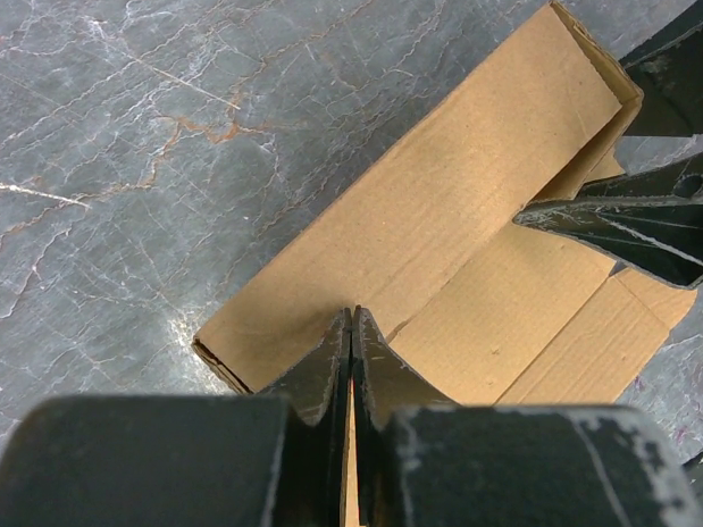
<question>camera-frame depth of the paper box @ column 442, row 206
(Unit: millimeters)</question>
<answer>157</answer>
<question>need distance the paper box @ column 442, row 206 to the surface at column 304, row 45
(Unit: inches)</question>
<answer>5.4</answer>
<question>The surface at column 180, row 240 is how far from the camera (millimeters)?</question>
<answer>227</answer>
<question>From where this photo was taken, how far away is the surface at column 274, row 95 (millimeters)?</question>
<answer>235</answer>
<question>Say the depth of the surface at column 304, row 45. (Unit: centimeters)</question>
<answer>23.8</answer>
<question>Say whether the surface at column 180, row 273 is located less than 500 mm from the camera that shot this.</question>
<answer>Yes</answer>
